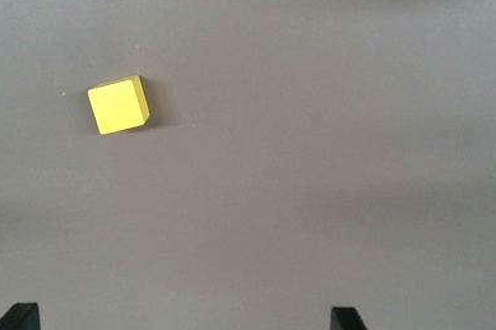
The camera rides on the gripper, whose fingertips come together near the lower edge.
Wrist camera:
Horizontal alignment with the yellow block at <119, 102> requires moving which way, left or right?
Left.
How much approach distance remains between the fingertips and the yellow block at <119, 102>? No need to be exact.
0.36 meters.
